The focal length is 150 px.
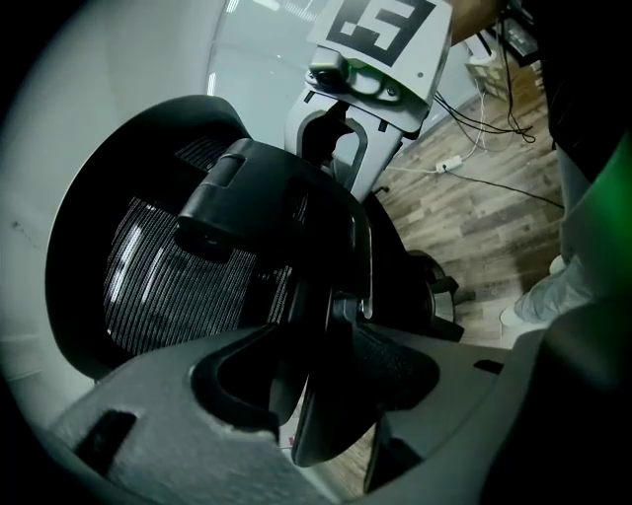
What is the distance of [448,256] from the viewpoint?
2.695ft

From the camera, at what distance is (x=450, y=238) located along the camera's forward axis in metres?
0.84

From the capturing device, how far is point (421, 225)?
108.1cm

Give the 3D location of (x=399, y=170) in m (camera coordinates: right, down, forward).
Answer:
(0.953, -0.928, 1.450)

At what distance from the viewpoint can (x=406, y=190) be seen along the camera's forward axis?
4.286 ft

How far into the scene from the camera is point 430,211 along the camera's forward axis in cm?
103.0

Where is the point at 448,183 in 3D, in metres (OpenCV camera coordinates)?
(1.074, -0.544, 0.906)

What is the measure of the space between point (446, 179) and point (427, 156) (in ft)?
1.34

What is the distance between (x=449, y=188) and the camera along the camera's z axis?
2.939 feet

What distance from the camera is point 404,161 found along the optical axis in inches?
55.47

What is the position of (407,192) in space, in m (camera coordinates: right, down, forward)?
(0.906, -0.579, 1.288)

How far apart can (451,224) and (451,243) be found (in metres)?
0.14

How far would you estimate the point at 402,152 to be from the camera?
1455 millimetres

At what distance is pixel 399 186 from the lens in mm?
1402
